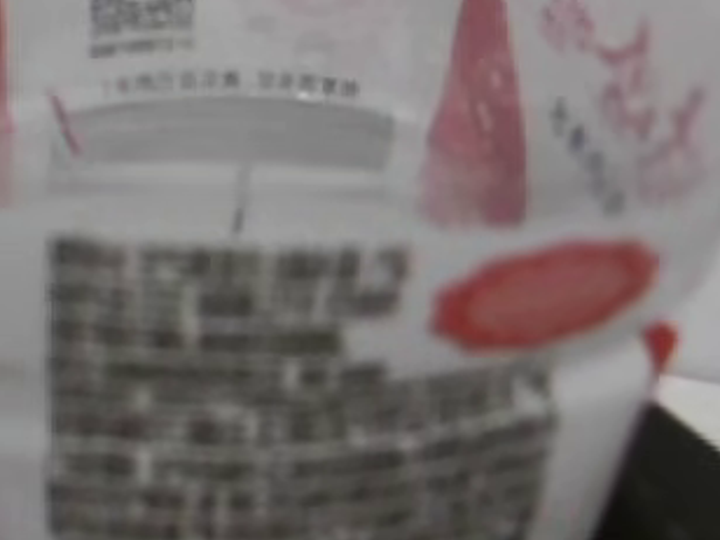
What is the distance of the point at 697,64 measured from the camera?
1.206 feet

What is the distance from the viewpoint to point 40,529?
0.065 meters

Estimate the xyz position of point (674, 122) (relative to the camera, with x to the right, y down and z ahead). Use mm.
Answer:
(97, -47, 370)

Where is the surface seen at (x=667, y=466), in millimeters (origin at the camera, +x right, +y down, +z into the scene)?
(22, 14, 90)

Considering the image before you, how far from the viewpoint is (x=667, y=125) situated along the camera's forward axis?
370 millimetres

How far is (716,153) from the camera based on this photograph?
14.76 inches

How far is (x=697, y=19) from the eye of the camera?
36.3 cm

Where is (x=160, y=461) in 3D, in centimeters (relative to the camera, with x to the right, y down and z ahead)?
(-1.1, 1.0, 6.2)

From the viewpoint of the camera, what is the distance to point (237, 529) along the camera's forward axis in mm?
65

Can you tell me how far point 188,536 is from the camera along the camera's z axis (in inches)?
2.54

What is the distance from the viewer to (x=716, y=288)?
431mm

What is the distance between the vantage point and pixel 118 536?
64 mm
